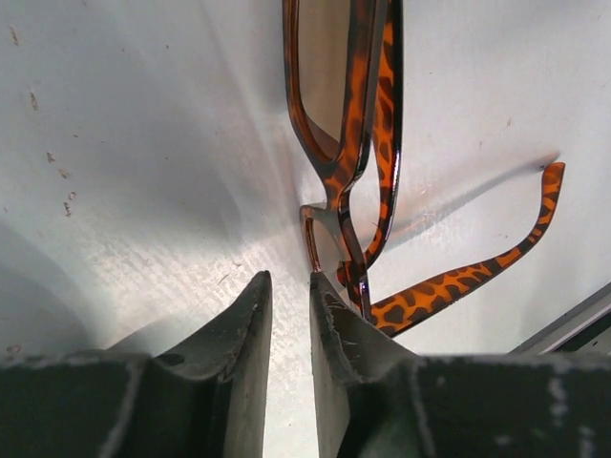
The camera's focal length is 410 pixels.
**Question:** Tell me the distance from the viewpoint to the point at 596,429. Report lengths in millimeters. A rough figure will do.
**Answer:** That's 31 millimeters.

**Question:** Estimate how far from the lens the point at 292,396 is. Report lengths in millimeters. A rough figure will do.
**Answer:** 227 millimeters or so.

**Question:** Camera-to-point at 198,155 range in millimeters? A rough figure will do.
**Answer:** The camera is 128 millimeters from the point at 198,155.

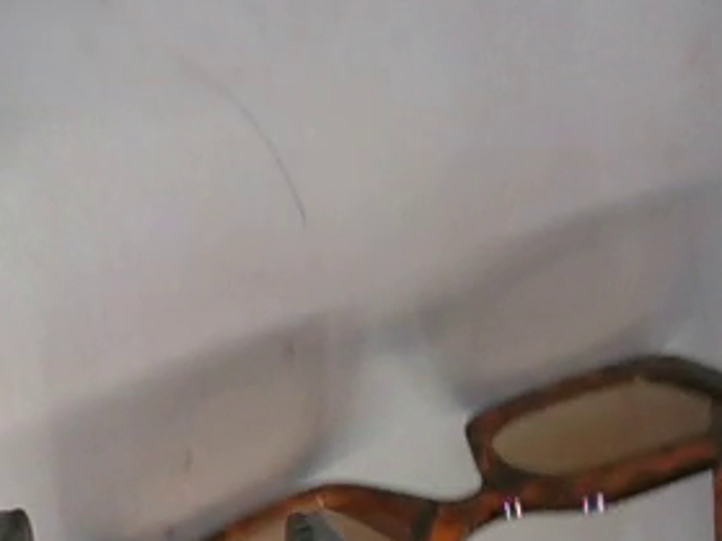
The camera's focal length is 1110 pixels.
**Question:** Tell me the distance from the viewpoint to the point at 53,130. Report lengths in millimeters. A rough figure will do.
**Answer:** That's 178 millimeters.

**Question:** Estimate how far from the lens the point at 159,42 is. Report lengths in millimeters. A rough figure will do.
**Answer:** 184 millimeters or so.

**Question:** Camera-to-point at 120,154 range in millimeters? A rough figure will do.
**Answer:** The camera is 185 millimeters from the point at 120,154.

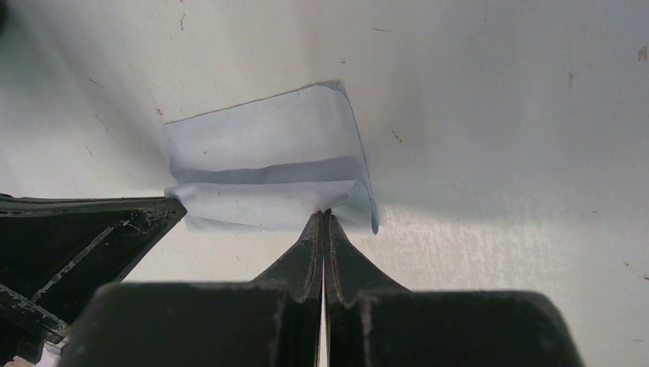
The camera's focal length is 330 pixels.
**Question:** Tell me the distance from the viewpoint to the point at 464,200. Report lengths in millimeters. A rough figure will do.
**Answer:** That's 133 millimeters.

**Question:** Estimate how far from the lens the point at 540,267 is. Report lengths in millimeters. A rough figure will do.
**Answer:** 130 millimeters or so.

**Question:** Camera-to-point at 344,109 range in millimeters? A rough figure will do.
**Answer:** The camera is 141 millimeters from the point at 344,109.

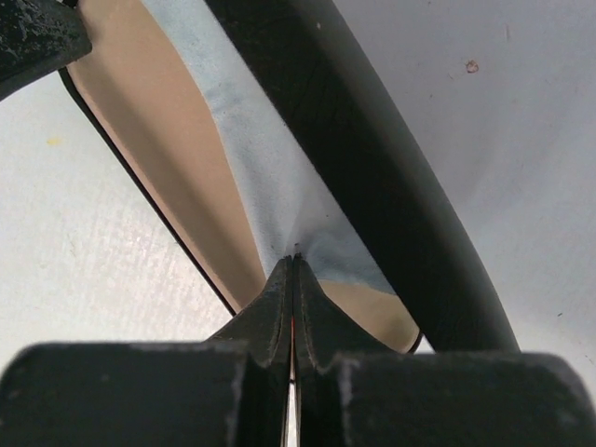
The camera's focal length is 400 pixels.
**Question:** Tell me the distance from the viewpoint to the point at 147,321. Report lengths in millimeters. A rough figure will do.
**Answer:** That's 170 millimeters.

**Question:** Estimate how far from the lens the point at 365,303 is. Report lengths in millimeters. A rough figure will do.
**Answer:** 150 millimeters or so.

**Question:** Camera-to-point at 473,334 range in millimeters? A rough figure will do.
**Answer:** The camera is 110 millimeters from the point at 473,334.

